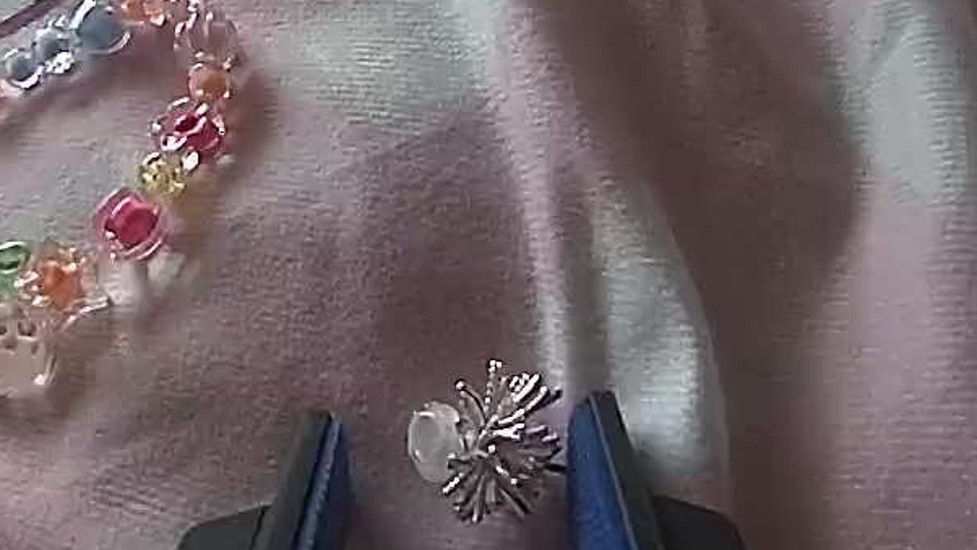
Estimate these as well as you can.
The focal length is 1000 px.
The spiky silver earring sits 117 millimeters from the camera.
The spiky silver earring is approximately 19 millimeters in width.
